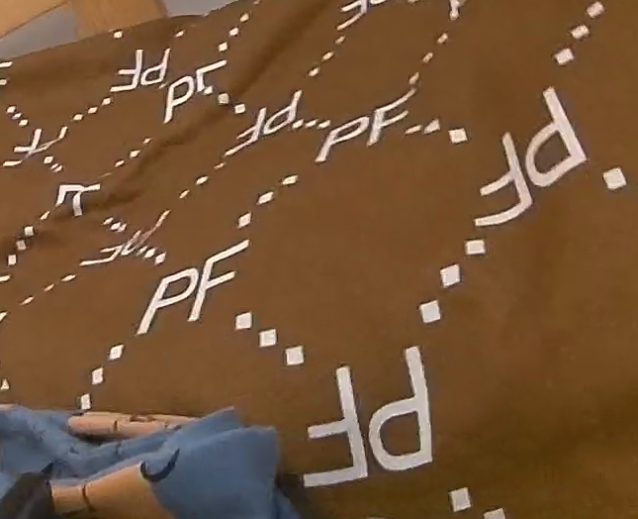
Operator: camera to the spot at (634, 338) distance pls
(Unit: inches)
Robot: roughly 5.3 in
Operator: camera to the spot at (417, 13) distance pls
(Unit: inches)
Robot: roughly 10.8 in
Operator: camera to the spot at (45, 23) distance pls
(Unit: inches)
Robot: roughly 16.1 in
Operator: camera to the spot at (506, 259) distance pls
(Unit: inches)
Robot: roughly 6.2 in
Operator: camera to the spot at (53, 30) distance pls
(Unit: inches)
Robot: roughly 16.2 in
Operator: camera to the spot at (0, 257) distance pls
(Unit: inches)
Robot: roughly 12.6 in
